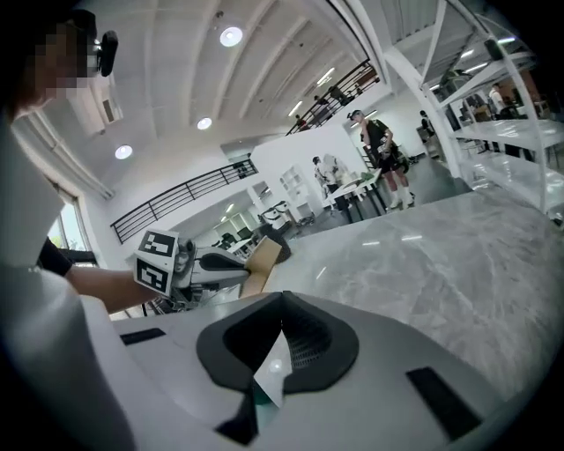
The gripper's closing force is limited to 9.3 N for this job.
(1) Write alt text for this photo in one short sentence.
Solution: A fisheye view from a gripper shows a marble-look table in a bright, high-ceilinged workspace with people in the background.
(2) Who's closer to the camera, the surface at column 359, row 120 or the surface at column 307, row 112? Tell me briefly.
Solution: Closer: the surface at column 359, row 120
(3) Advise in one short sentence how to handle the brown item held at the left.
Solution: Grip it gently by its sides so it doesn't bend or get crushed.
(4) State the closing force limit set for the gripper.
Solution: 9.3 N
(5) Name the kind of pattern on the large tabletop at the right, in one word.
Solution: Marbled
